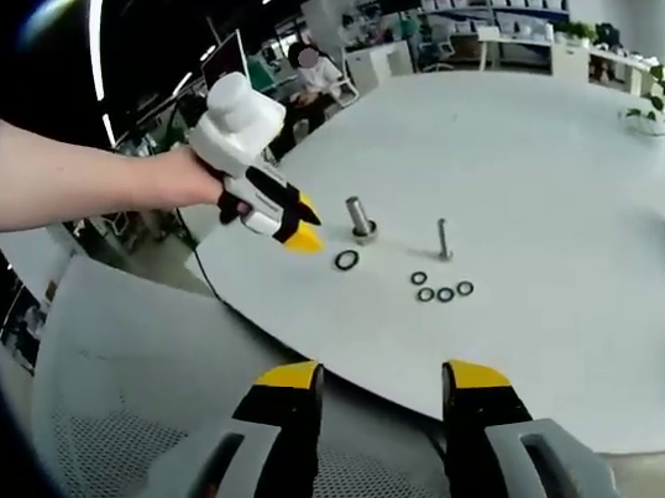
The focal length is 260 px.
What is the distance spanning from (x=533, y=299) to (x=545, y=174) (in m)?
0.237

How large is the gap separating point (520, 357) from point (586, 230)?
199 mm

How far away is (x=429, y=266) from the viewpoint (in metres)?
0.291

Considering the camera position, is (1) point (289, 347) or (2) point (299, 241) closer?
(2) point (299, 241)

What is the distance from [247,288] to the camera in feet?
1.299

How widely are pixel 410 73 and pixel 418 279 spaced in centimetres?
405.7

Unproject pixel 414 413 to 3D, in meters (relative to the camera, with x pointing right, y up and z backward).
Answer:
(0.069, -0.150, -0.195)

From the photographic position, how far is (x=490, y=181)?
0.342 m

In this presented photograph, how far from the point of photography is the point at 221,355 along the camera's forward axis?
31.6 cm

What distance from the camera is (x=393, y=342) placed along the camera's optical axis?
24.7 cm

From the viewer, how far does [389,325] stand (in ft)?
0.862

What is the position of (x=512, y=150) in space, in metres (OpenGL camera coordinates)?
(0.320, 0.184, -0.370)

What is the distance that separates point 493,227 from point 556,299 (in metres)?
0.126

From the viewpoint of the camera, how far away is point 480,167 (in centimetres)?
37.1

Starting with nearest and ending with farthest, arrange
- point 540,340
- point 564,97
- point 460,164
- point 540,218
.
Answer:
point 540,340, point 540,218, point 460,164, point 564,97

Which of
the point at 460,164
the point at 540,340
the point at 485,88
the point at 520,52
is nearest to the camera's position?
the point at 540,340

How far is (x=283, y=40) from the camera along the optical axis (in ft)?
12.537

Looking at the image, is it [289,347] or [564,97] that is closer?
[289,347]

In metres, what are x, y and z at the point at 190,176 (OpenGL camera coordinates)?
(-0.129, 0.064, -0.205)

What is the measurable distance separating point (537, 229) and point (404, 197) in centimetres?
20.5

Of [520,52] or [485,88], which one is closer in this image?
[485,88]

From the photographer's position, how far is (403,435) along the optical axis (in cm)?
18.3

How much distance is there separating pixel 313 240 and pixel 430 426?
0.218 metres
